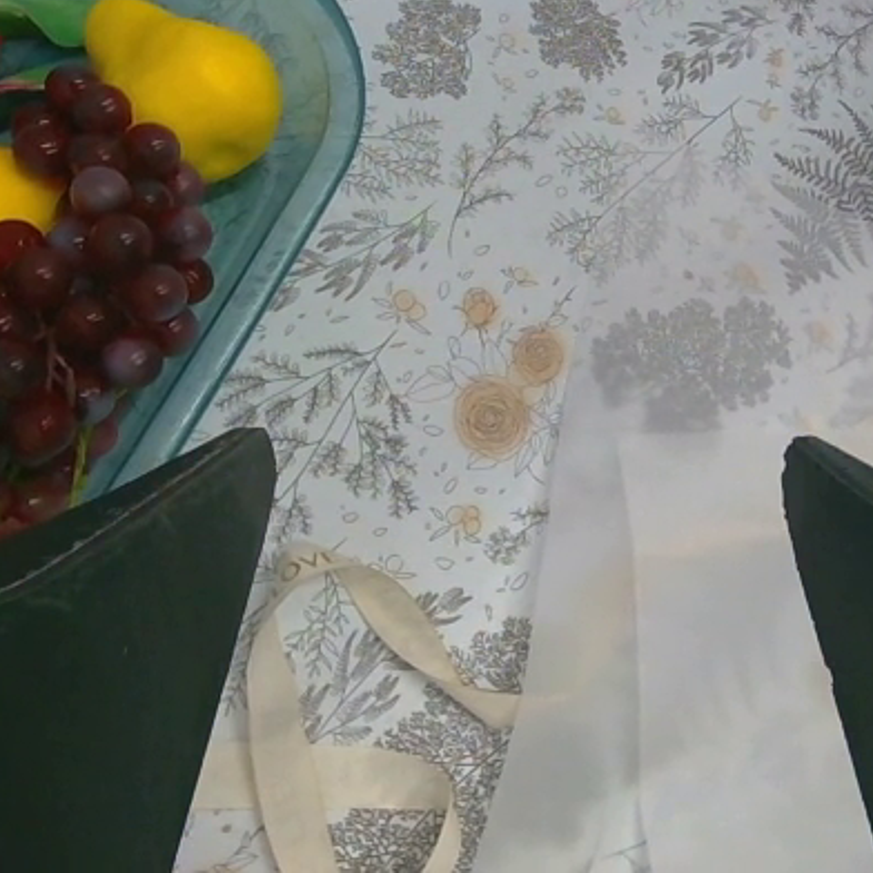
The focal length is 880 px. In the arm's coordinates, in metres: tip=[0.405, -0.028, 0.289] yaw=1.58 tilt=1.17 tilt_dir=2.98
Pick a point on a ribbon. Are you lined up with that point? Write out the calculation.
Ribbon: pixel (275, 773)
Spot straight below the gripper: (309, 531)
Offset right in the picture: about -0.007 m
Offset up in the picture: about -0.100 m
Picture right, in the arm's axes = (cos(yaw), sin(yaw)) = (cos(1.58), sin(1.58)) = (-0.009, 1.000)
Picture up, in the arm's axes = (-sin(yaw), cos(yaw)) = (-1.000, -0.009)
Move = offset right * picture right + offset up * picture up = -0.007 * (-0.009, 1.000) + (-0.100) * (-1.000, -0.009) = (0.100, -0.006) m
New position = tip + move = (0.405, -0.028) + (0.100, -0.006) = (0.505, -0.034) m
Distance to move = sqrt(0.100^2 + (-0.006)^2) = 0.100 m
Lined up (within 0.02 m)? 0.100 >= 0.02, so no
